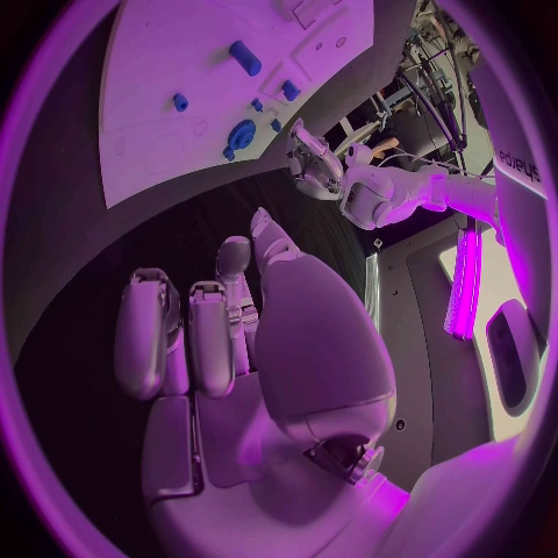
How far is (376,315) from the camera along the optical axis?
5.254 feet

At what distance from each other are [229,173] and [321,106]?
0.31m

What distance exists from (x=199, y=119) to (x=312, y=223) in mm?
1409

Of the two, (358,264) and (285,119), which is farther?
(358,264)

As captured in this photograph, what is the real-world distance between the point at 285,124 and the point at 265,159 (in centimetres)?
13.9

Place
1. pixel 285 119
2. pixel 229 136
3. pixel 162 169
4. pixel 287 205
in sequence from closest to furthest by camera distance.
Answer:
pixel 162 169
pixel 229 136
pixel 285 119
pixel 287 205

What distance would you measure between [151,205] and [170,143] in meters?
0.12

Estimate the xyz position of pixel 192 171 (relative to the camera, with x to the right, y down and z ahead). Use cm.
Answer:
(-15.6, -16.2, 24.6)

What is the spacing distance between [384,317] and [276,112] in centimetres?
186.9

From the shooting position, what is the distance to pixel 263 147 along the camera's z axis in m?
0.37

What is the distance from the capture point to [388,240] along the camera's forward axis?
2355 millimetres

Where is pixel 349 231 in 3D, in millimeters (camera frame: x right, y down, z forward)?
(1189, -599, 2298)

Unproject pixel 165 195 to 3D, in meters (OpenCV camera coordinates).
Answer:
(-0.210, -0.128, 0.243)

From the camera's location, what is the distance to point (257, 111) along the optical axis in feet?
0.67

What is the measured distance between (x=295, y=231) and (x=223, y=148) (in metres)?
0.99

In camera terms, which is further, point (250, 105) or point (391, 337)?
point (391, 337)

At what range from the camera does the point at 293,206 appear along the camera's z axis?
1283mm

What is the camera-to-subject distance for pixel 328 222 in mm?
1781

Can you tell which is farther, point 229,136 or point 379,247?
point 379,247

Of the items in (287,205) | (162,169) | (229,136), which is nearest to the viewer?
(162,169)

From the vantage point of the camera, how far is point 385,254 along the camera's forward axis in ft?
7.57

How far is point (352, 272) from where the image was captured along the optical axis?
1897 millimetres

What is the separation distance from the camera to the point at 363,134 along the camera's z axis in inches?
43.49
